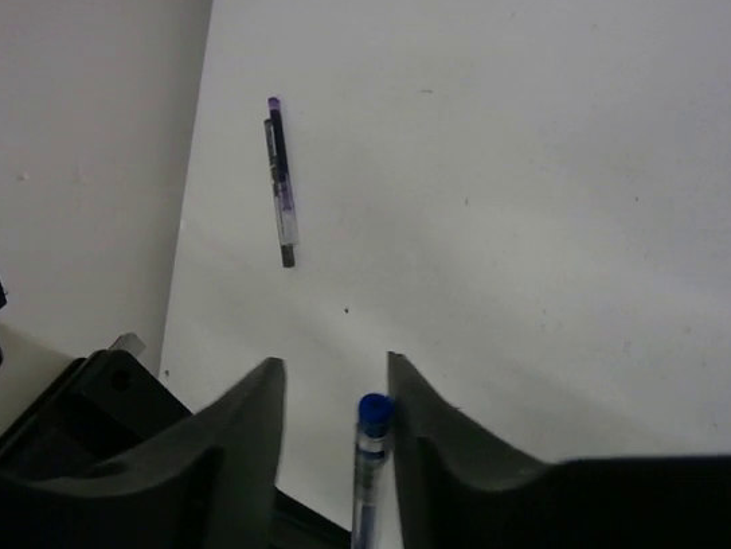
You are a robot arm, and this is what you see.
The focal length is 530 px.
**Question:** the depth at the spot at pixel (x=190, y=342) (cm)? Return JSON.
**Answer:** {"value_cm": 62.9}

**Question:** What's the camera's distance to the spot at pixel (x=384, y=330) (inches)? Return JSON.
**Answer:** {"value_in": 14.0}

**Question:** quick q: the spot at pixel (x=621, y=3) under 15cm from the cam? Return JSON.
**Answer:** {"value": false}

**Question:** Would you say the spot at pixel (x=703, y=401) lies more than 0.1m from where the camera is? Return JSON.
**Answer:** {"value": true}

